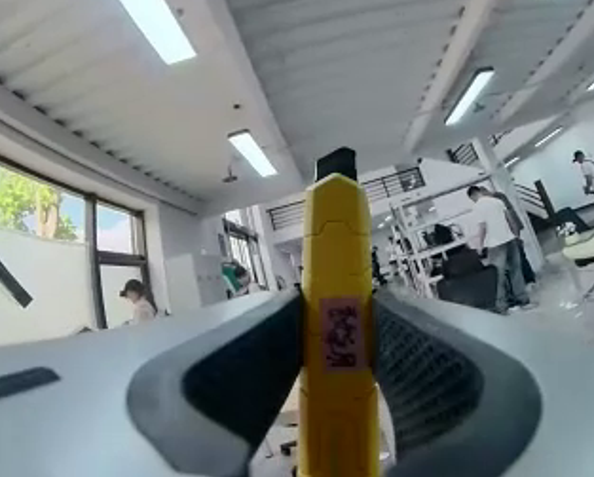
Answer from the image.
<question>From the camera, how far is the point at (395, 19)?</question>
<answer>About 175 centimetres</answer>
<question>Can you tell how far the yellow knife seen at (340, 362) is from the camera?</question>
<answer>About 11 centimetres</answer>
<question>I need to know if the point at (520, 27) is closer than 150 centimetres to the camera.</question>
<answer>No</answer>
<question>From the camera, how far is the point at (148, 80)?</question>
<answer>About 195 centimetres</answer>
<question>Which is more close to camera, the point at (522, 80) or the point at (259, 105)?</question>
<answer>The point at (259, 105)</answer>
<question>In three-dimensional space, how far apart are the yellow knife seen at (340, 362) and the point at (148, 80)?</question>
<answer>About 253 centimetres</answer>
<question>Estimate depth: the point at (352, 133).</question>
<answer>About 371 centimetres</answer>
<question>Give me the range from the camera to the point at (264, 403).</question>
<answer>About 10 centimetres</answer>
